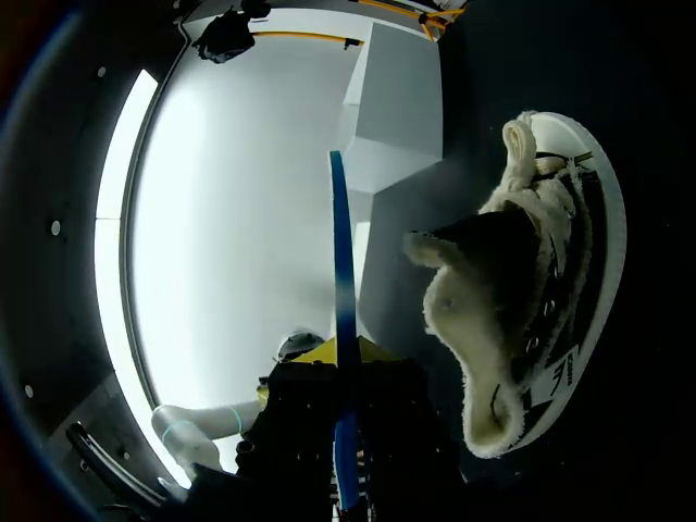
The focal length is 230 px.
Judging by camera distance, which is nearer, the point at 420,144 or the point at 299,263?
the point at 420,144

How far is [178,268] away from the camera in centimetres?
133.5

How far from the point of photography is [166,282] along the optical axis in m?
1.32

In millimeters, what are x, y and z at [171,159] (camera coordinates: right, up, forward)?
(-1347, 746, 1231)

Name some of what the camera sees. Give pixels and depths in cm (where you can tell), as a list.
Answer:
- insole (345, 283)
- cream fleece-lined shoe (511, 295): 7.1 cm

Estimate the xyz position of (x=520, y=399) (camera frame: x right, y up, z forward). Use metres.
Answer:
(0.085, -0.071, 0.074)

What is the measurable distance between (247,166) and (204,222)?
1.560 feet

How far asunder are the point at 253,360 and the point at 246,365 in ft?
0.29

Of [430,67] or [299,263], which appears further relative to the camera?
[299,263]

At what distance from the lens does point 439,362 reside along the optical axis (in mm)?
266

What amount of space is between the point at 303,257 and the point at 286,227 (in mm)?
220

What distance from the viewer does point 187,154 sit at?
1.25 m

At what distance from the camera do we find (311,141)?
137.8cm

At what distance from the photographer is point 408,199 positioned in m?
0.44

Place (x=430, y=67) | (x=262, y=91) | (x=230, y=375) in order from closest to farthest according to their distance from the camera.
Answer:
(x=430, y=67)
(x=262, y=91)
(x=230, y=375)

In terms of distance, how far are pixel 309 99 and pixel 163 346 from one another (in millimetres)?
2225

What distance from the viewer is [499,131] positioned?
0.614 ft

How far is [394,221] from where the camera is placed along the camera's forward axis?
19.73 inches
